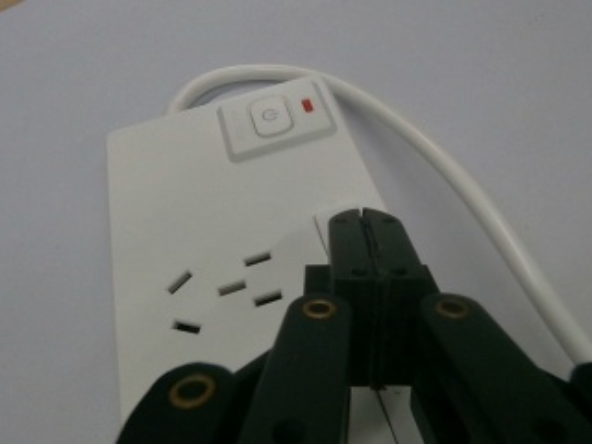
Q: farther from camera: the white power strip @ (206, 185) than the point at (309, 320)? Reply YES or NO.
A: YES
Q: Give the pixel coordinates of a power button.
A: (272, 121)
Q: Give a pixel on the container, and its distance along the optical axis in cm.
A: container not found
Q: Camera distance of the point at (528, 84)? (in cm)
A: 17.4
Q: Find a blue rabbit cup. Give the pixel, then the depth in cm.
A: not in frame
